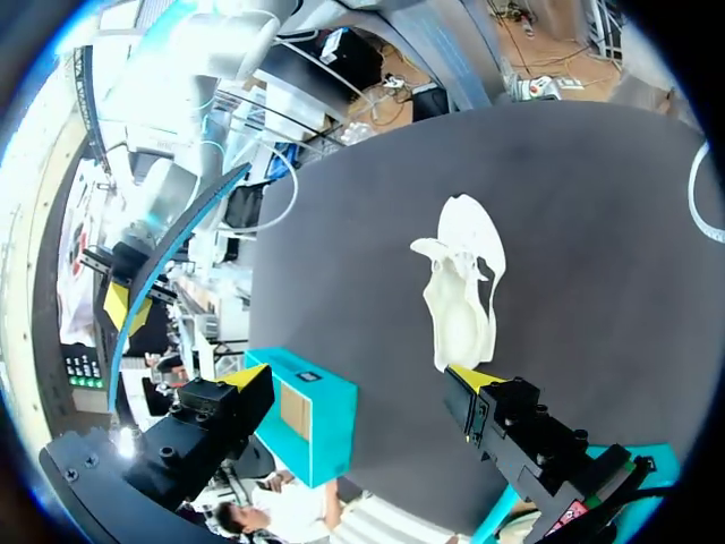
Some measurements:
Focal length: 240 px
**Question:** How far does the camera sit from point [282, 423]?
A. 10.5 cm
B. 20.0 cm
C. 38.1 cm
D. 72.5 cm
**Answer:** D

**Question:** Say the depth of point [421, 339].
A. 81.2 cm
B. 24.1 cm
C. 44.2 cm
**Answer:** C

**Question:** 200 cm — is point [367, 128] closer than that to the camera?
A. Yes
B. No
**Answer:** A

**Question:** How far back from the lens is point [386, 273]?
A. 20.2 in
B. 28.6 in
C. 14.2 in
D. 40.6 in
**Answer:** A

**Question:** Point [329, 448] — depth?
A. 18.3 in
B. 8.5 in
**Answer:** A

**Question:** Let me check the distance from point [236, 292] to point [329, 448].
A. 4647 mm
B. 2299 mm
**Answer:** B

